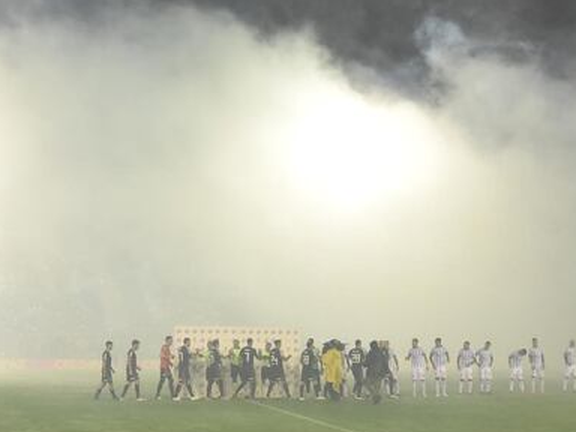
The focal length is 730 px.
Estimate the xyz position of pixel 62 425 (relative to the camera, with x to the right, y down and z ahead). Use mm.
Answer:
(-5736, 5287, 18482)

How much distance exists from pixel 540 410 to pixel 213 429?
11.7 metres

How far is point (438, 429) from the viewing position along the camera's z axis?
19.4 meters

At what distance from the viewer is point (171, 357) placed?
27.4m

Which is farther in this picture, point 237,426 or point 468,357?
point 468,357

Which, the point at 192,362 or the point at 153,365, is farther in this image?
the point at 153,365

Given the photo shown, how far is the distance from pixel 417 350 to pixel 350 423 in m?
10.7

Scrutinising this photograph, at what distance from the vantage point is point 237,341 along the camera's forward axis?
29.1m

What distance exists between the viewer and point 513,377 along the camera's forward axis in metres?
34.0

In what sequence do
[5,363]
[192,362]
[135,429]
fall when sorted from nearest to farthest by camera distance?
[135,429], [192,362], [5,363]

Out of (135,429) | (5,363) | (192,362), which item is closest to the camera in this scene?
(135,429)

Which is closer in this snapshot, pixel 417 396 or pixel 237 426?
pixel 237 426

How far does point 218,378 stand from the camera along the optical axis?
27159 mm

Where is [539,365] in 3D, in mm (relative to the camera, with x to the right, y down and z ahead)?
(10376, 6191, 32724)

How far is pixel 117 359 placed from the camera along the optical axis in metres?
65.3

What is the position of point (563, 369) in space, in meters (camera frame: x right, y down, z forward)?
(22.49, 12.60, 64.93)

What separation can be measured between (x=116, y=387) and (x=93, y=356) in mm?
42134

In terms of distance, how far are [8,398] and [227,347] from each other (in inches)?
379

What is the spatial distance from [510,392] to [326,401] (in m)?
9.97

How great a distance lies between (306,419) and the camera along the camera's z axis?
21.4 metres

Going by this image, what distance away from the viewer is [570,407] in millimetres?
25973

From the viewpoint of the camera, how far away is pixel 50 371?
5064cm

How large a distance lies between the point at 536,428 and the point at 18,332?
65892 mm
